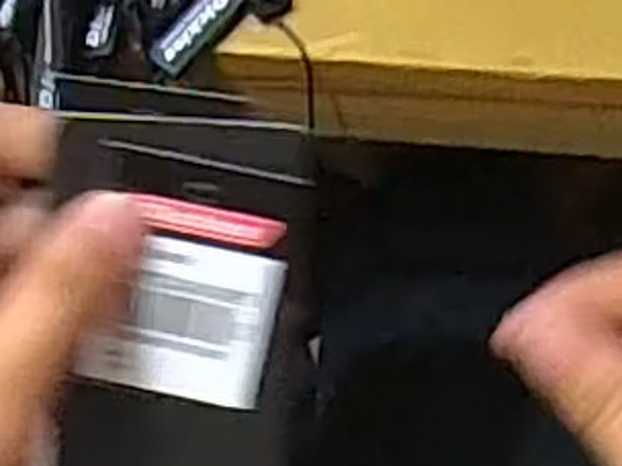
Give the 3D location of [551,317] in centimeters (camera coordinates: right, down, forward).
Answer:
(5.2, 1.9, 26.2)

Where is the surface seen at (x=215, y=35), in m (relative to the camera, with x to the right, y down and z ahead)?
(-0.023, -0.046, 0.277)

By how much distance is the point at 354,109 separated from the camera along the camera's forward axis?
0.969ft

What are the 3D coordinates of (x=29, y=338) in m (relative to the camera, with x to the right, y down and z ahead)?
(-0.052, 0.019, 0.209)

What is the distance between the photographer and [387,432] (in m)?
0.43

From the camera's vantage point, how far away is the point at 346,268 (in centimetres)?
44.1

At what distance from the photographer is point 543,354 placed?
0.26m

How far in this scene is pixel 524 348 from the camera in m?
0.26

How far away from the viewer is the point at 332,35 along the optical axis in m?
0.28

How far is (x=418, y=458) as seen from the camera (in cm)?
42.4

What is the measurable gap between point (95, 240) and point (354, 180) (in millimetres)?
225

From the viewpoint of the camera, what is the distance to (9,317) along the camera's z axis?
0.685 ft

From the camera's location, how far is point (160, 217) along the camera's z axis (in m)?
0.23

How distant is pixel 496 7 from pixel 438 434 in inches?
7.32
